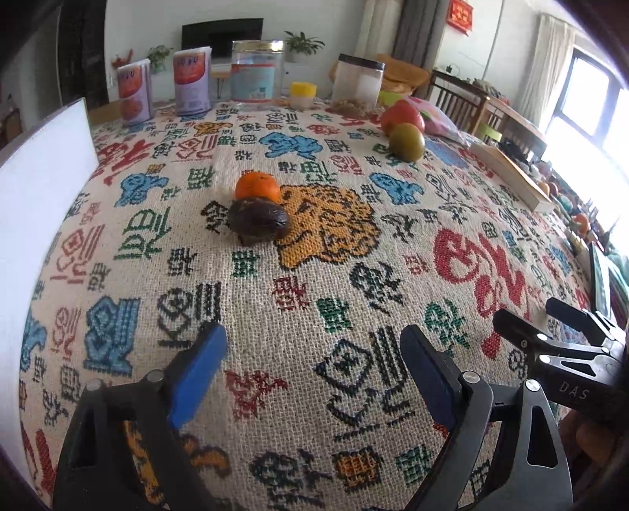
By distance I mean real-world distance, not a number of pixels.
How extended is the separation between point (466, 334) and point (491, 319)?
0.034 m

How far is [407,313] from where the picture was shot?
5.48 inches

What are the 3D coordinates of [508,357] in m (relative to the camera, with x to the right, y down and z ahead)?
(0.144, 0.071, 0.123)

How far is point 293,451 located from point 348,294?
9.3 centimetres

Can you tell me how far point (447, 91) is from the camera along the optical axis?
149.1cm

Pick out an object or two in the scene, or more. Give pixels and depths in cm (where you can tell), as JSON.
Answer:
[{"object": "black-lidded jar", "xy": [358, 81], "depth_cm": 32.8}, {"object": "clear jar", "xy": [256, 72]}, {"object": "red apple", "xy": [402, 115], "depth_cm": 28.3}, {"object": "green-yellow fruit", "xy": [407, 142], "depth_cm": 25.8}, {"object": "small orange tangerine", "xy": [258, 186], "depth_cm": 16.3}, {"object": "white board", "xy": [35, 220]}]

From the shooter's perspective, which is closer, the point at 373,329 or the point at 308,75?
the point at 373,329

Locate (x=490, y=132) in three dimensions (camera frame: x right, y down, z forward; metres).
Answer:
(1.432, -1.027, 1.348)

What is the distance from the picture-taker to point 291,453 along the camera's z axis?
3.28 inches

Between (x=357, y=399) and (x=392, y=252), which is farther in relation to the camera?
(x=392, y=252)

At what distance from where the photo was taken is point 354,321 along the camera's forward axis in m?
0.132

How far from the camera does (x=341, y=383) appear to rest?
108 mm

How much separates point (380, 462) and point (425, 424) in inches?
1.27

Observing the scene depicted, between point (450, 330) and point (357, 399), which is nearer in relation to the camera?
point (357, 399)

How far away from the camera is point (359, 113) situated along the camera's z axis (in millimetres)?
366

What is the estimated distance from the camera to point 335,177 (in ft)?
0.737

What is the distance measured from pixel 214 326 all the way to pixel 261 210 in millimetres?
72

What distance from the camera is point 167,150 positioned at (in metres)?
0.231
